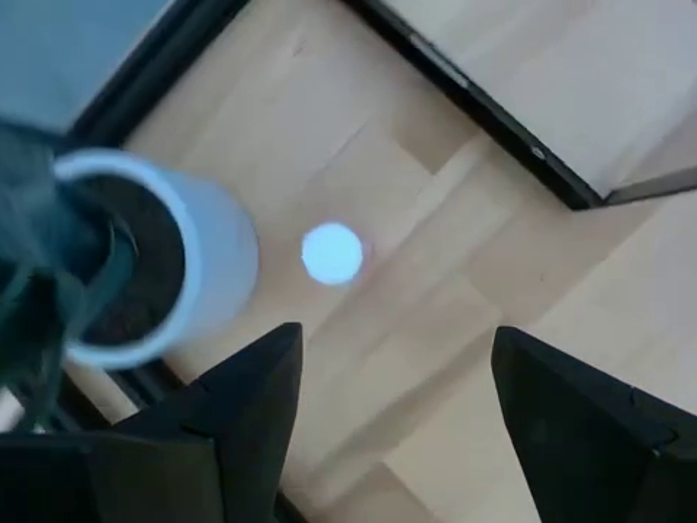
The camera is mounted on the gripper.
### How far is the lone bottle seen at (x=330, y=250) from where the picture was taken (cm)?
21 centimeters.

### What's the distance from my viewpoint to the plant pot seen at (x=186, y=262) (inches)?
8 inches.

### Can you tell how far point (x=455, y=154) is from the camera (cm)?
26 centimeters.

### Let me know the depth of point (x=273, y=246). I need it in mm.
279 millimeters.

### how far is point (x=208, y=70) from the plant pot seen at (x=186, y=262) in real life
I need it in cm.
13 centimeters.

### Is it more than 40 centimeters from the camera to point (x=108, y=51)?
No.

